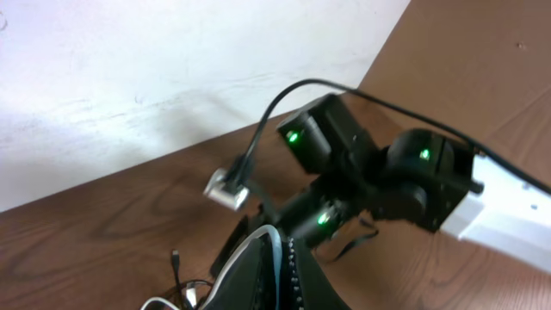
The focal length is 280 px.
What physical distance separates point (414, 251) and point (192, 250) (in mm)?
487

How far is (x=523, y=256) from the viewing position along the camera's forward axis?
21.3cm

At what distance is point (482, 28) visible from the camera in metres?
0.696

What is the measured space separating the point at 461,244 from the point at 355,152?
0.625m

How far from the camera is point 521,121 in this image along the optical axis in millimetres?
704

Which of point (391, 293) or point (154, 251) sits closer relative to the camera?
point (154, 251)

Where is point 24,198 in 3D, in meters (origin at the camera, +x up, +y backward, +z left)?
(-0.069, -0.439, 0.402)

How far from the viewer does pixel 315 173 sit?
277 mm

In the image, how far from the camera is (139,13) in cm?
34.8

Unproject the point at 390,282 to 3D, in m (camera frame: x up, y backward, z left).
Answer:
(-0.258, -0.562, -0.228)

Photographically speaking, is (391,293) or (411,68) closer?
(391,293)

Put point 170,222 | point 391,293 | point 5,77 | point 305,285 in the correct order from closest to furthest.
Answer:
point 305,285 → point 5,77 → point 170,222 → point 391,293

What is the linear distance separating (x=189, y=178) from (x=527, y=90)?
820 mm

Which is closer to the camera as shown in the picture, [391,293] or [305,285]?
[305,285]

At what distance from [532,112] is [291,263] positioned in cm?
87.7

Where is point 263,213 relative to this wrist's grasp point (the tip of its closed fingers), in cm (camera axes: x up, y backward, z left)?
(-2.7, -19.8, 1.4)

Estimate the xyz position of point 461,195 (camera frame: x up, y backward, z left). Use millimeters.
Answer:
(-30, -211, -140)

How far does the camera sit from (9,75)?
0.308 meters

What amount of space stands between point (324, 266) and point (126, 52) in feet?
1.605

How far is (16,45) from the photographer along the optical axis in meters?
0.293

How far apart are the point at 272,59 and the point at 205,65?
0.165 m

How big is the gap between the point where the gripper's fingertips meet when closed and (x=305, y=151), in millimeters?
177

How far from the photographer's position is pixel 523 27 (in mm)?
641

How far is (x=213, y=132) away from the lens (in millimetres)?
648

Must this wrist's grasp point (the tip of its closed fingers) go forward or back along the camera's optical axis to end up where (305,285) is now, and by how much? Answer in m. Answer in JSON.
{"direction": "back", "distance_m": 0.032}

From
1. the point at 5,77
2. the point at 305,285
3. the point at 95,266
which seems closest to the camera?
the point at 305,285

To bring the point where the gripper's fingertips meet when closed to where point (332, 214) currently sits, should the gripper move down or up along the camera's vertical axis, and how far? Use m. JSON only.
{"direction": "down", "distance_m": 0.025}
